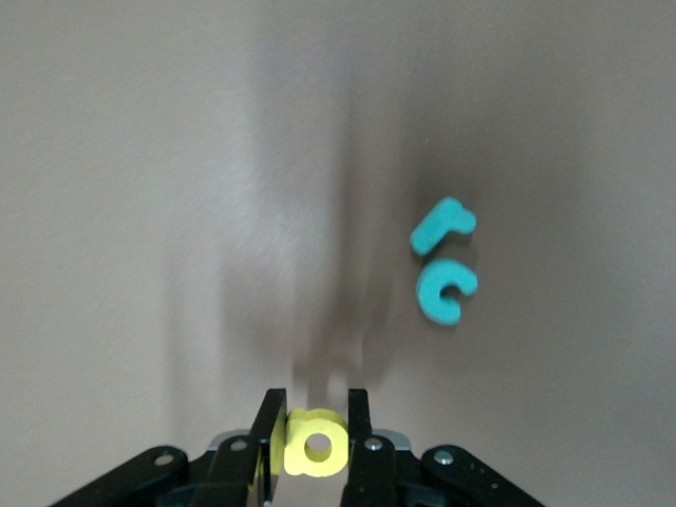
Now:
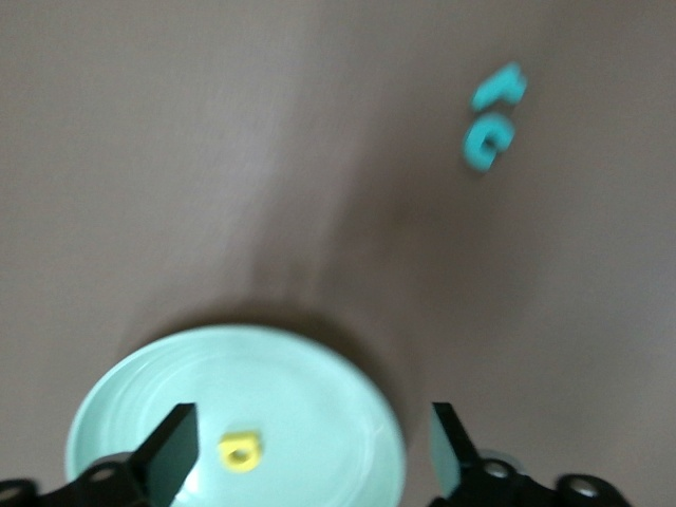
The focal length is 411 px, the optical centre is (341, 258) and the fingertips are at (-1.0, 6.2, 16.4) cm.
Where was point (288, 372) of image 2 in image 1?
out of view
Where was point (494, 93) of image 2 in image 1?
[439, 232]
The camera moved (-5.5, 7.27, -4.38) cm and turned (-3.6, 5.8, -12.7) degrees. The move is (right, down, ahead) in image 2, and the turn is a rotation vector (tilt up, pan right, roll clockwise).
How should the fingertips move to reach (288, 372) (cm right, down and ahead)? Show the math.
In image 1: out of view, so can't triangulate
Depth by eye ≈ 24.4 cm
Right of the camera = (x − centre x) × depth / focal length = (288 − 341) × 24.4 / 411 = -3.1 cm
Down from the camera = (y − centre y) × depth / focal length = (372 − 258) × 24.4 / 411 = 6.8 cm
Offset = (right, down, depth) − fingertips = (-3.1, 6.8, 24.4) − (-1.0, 6.2, 16.4) = (-2.1, 0.6, 8.0) cm
Between the fingers? no
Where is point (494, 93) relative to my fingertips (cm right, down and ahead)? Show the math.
In image 1: (439, 232)
Lens distortion: small
Corrected for the turn = (439, 232) rotated by (3.6, -5.8, 12.7) degrees = (403, 224)
Parallax in y = 224 − 93 = 131 px
Pixels from centre = 224 − 258 = -34 px
Depth = (focal length × move down − pixels from centre × move ahead) / parallax = (411 × 7.27 − (-34) × (-4.38)) / 131 = (2987.97 − 148.92) / 131 = 2839.05 / 131 = 21.7 cm
Right of the camera ≈ 8.2 cm
Down from the camera ≈ -8.8 cm
Offset = (right, down, depth) − fingertips = (8.2, -8.8, 21.7) − (-1.0, 6.2, 16.4) = (9.2, -15.0, 5.3) cm
Between the fingers? no
